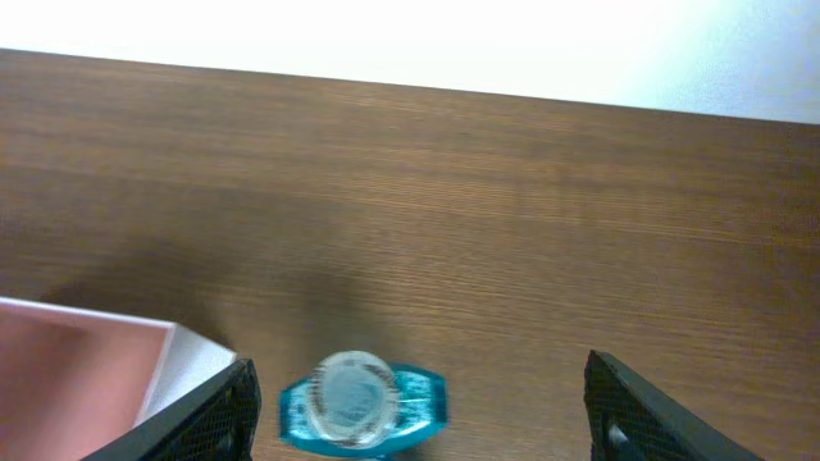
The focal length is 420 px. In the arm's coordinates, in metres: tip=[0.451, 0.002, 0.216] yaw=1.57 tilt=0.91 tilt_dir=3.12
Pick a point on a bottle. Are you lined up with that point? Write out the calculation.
Bottle: at (363, 410)
Where the gripper would land if lowered vertically: (401, 403)
Gap right in the picture ≈ -0.013 m
Gap up in the picture ≈ -0.003 m
Picture right, in the arm's axes = (cos(yaw), sin(yaw)) = (cos(1.57), sin(1.57)) = (0.001, 1.000)
Picture up, in the arm's axes = (-sin(yaw), cos(yaw)) = (-1.000, 0.001)
Move = gap right × picture right + gap up × picture up = -0.013 × (0.001, 1.000) + (-0.003) × (-1.000, 0.001) = (0.003, -0.013) m
New position = tip + move = (0.451, 0.002) + (0.003, -0.013) = (0.454, -0.011) m
Distance to move = √(0.003² + (-0.013)²) = 0.013 m
Lined up (within 0.02 m)? 0.013 < 0.02, so yes
